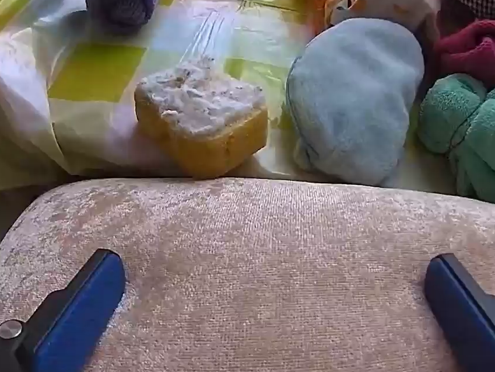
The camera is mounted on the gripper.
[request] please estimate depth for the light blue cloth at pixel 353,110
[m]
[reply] 0.182 m
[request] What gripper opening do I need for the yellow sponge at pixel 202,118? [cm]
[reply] 6.5 cm
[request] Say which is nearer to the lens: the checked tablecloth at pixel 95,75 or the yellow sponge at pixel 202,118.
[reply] the yellow sponge
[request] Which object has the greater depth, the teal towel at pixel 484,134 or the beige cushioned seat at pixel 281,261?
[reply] the teal towel
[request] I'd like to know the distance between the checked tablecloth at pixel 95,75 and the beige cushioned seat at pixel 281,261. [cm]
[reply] 17.6 cm
